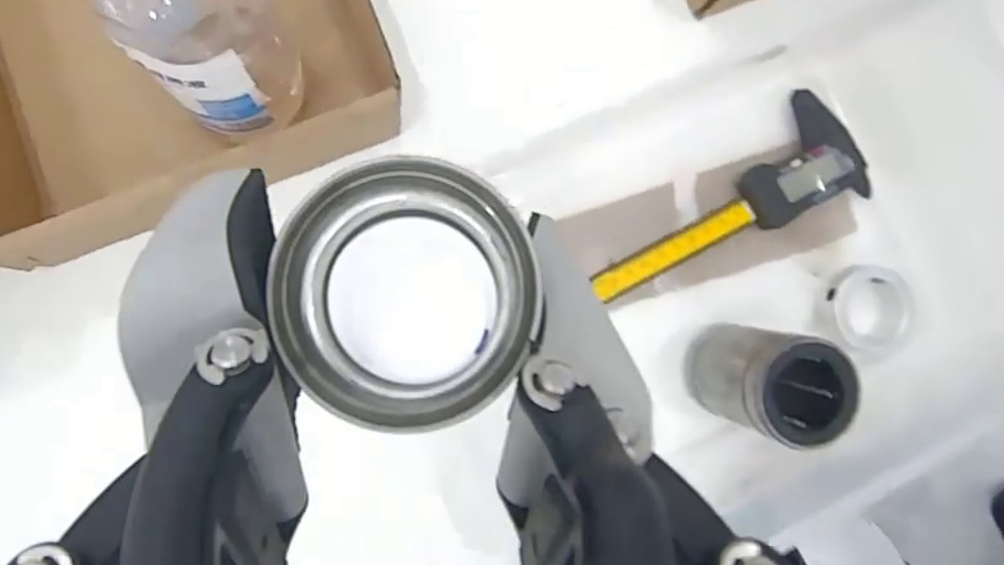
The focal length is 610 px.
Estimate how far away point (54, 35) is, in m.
0.346
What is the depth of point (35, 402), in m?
0.330
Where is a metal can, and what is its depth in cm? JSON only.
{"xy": [403, 278], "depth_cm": 10.4}
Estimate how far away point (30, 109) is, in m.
0.342
